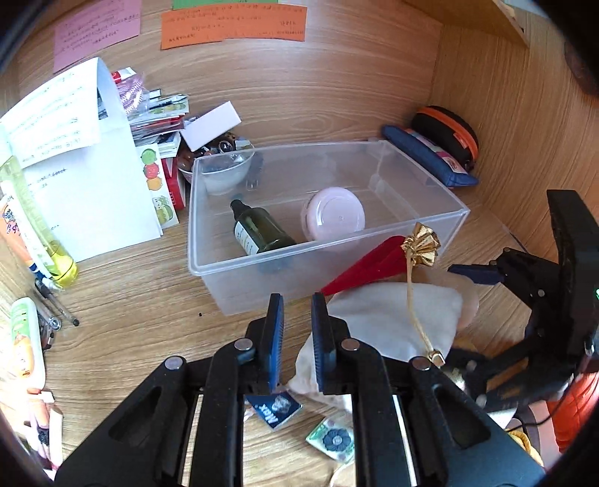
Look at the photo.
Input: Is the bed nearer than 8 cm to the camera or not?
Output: Not in the image.
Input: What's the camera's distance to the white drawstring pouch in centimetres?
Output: 11.9
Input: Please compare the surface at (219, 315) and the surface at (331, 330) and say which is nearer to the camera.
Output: surface at (331, 330)
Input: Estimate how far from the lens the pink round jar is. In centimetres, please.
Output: 19.8
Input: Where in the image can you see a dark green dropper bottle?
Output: (262, 232)
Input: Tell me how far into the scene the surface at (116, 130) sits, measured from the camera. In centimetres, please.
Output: 14.0
